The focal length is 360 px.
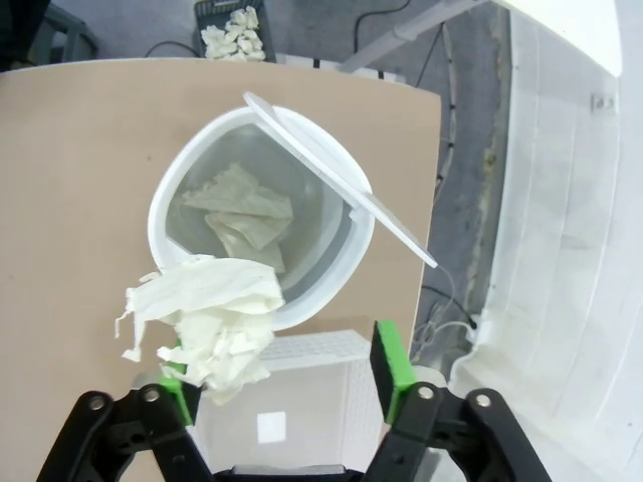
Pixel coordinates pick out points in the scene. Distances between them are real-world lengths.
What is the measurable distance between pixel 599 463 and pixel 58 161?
5.289 ft

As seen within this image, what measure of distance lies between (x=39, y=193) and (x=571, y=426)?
158.2cm

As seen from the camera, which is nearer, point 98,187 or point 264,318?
point 264,318

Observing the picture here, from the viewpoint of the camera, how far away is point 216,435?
15.41 inches

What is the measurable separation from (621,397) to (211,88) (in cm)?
138.8

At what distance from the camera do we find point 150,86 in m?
0.285

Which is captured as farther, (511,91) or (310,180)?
(511,91)

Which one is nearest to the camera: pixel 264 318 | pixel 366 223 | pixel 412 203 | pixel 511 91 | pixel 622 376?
pixel 264 318

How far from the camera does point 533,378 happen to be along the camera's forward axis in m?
1.242

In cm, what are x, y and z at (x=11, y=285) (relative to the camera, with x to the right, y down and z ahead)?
(-32.1, 3.7, 27.9)

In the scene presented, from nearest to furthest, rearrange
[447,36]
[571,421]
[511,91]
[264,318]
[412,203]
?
[264,318]
[412,203]
[571,421]
[447,36]
[511,91]

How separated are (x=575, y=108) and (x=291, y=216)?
1.326 meters

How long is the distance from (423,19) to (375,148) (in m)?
0.536

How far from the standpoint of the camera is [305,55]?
1.134 meters

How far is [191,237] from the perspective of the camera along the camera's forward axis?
0.300m

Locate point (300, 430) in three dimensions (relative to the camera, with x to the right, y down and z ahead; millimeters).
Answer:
(-26, 227, 423)

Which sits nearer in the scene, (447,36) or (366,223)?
(366,223)

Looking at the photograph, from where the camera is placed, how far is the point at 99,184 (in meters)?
0.292

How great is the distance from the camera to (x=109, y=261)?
31.1 centimetres

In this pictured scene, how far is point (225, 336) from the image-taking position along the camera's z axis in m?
0.116

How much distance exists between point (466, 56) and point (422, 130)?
1.271 meters

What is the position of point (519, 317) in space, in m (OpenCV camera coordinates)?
(0.825, 0.282, 1.356)

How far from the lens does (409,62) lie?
1253mm
